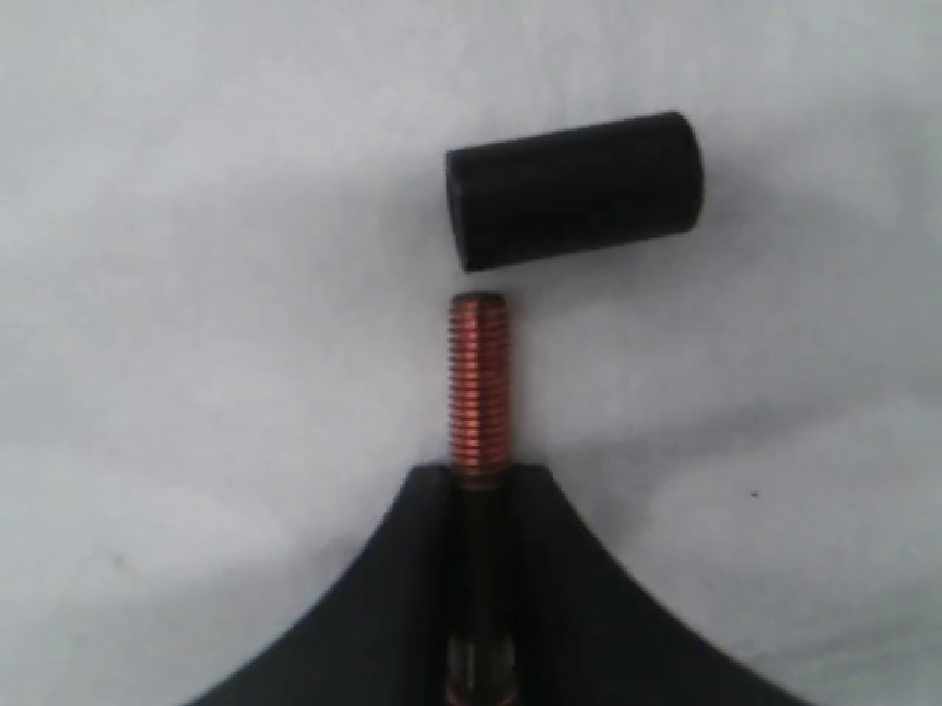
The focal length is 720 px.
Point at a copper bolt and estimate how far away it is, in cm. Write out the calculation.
Location: (479, 315)
Edges: (480, 293), (480, 483)
Size in pixels = 483 - 293 = 190 px
True size ≈ 2.9 cm
Distance = focal length · true size / size in pixels = 720 · 2.9 / 190 = 11.0 cm
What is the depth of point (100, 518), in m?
0.122
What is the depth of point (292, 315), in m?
0.118
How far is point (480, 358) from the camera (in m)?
0.111
